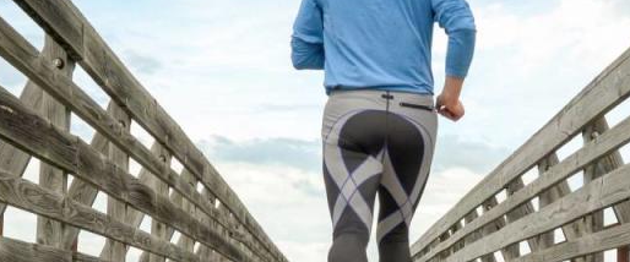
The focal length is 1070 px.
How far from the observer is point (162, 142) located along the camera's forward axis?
7117 millimetres

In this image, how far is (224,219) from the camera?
1026 cm

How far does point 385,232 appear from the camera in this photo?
422 centimetres

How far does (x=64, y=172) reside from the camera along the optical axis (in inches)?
189

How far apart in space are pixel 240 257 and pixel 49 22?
7.19 metres

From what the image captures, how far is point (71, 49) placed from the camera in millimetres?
4949

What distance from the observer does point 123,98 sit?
5.95 m

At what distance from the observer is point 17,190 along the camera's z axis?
415 cm

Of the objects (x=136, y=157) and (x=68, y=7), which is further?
(x=136, y=157)

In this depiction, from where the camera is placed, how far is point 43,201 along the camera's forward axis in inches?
176

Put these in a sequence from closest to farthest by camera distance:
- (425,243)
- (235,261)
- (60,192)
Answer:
(60,192) < (235,261) < (425,243)

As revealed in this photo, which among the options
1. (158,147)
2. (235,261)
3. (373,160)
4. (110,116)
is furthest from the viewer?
(235,261)

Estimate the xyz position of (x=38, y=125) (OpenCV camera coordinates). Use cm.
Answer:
(-112, -2, 440)

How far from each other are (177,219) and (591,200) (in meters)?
3.05

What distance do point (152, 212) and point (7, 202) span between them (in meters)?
2.65

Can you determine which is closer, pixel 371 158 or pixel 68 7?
pixel 371 158

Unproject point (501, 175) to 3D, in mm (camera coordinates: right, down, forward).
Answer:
(1460, 350, 8297)

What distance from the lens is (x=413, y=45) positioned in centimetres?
409

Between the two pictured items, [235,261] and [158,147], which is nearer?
[158,147]

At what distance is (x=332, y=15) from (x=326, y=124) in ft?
1.47

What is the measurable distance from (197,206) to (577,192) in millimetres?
3525

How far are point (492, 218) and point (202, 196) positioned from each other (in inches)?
94.3

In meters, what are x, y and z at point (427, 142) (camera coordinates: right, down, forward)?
(0.43, 0.04, 4.07)
